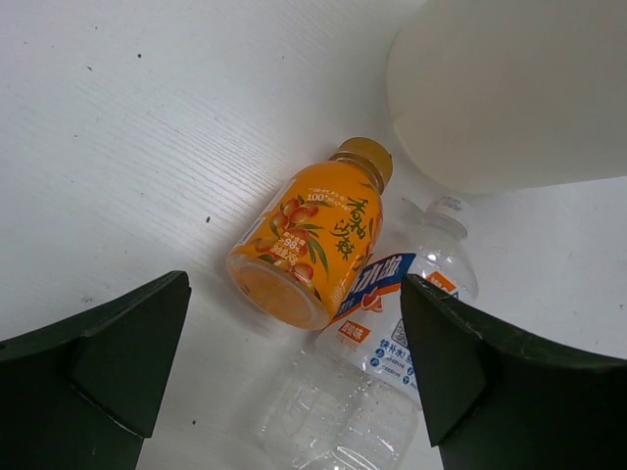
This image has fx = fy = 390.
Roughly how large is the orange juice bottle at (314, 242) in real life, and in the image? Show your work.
Actual span ≈ 12.4 cm
Edges: (261, 309), (387, 152)
Span in pixels = √((387 − 261)² + (309 − 152)²) = 201 px
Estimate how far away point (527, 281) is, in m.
0.333
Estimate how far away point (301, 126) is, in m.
0.262
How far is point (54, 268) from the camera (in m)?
0.203
